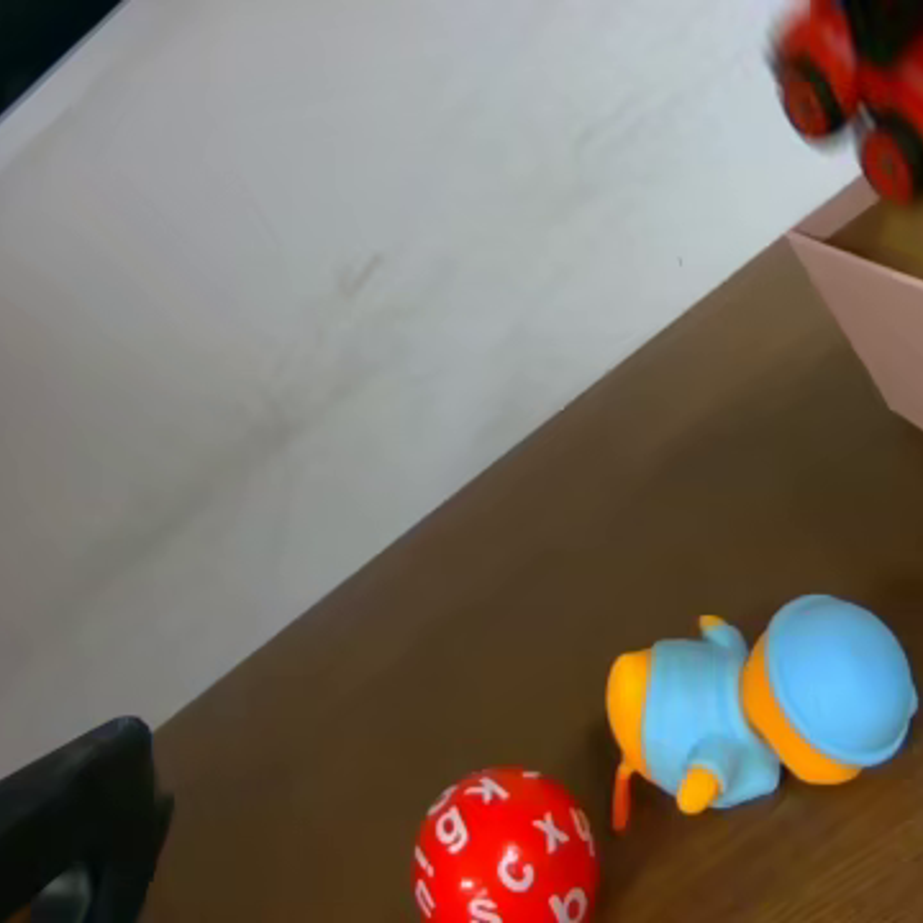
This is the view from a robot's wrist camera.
### To widen the gap between the blue-orange duck toy and the red ball by nudging only the red ball, which side of the red ball do you touch, right or left, in the camera's view?
right

### If the image were rotated 90 degrees clockwise, would the blue-orange duck toy be above or below the red ball?
below

